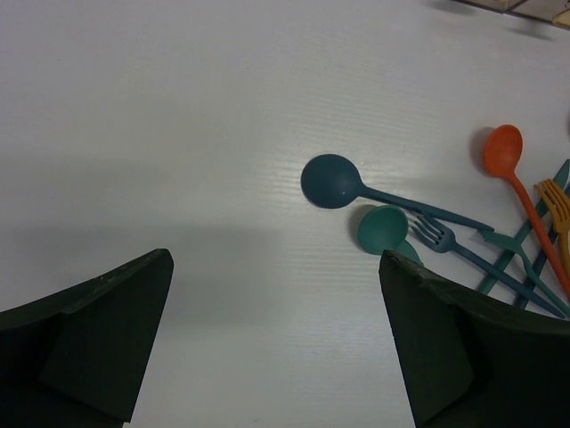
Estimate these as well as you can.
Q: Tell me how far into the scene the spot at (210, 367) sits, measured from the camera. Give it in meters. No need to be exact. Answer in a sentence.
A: The distance from the camera to the spot at (210, 367) is 0.27 meters.
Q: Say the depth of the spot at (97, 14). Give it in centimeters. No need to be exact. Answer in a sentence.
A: The camera is separated from the spot at (97, 14) by 23 centimeters.
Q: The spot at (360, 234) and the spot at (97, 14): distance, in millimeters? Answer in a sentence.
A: In the real scene, the spot at (360, 234) and the spot at (97, 14) are separated by 241 millimeters, point to point.
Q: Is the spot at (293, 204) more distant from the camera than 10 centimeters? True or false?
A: True
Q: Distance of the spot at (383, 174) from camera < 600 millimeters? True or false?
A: True
